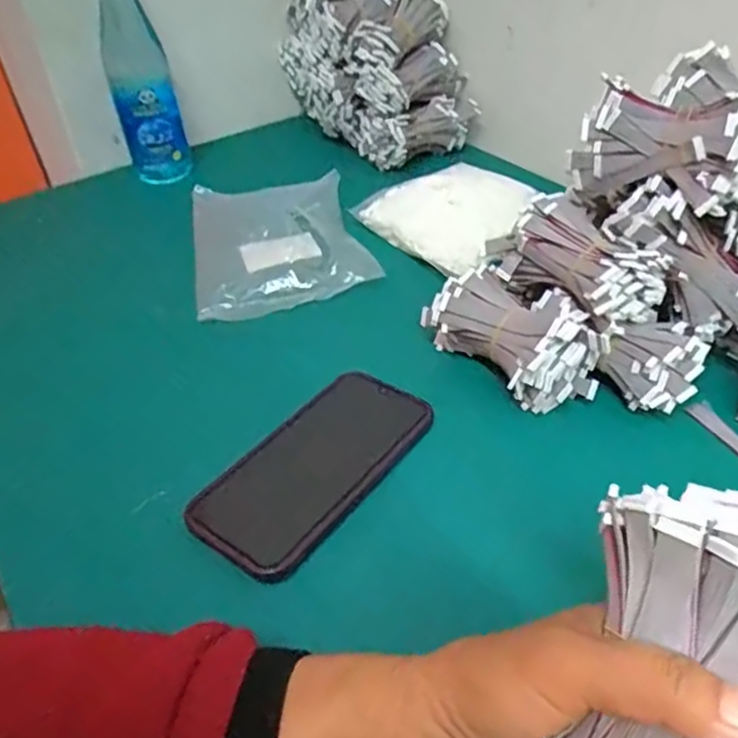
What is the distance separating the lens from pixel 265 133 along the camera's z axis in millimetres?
862

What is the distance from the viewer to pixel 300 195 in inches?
25.87

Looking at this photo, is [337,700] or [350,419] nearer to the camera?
[337,700]

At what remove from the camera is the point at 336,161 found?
32.66 inches

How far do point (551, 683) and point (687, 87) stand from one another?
0.396 meters

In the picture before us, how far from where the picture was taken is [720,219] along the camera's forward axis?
0.413 metres

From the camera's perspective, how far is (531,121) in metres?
0.721

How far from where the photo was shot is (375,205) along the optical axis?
0.638m

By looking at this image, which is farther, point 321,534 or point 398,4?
point 398,4

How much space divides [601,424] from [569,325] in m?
0.083

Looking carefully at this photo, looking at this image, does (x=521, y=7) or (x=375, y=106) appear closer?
(x=521, y=7)

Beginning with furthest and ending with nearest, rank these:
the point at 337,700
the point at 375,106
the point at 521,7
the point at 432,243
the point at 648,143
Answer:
the point at 375,106, the point at 521,7, the point at 432,243, the point at 648,143, the point at 337,700

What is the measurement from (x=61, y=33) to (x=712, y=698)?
2.683ft

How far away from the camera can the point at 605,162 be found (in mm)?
425

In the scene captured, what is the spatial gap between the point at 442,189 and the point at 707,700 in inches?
19.89

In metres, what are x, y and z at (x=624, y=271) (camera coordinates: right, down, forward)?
(0.156, -0.059, 0.401)

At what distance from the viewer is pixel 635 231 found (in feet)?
1.357

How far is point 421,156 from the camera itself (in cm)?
75.7

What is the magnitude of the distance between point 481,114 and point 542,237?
362mm

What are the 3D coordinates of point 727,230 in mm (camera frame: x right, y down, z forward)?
(226, -87, 414)

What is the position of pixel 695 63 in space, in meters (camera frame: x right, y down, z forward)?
(0.211, -0.197, 0.427)

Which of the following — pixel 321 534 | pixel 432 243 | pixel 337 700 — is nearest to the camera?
pixel 337 700

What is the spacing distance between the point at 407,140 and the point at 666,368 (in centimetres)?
41.3
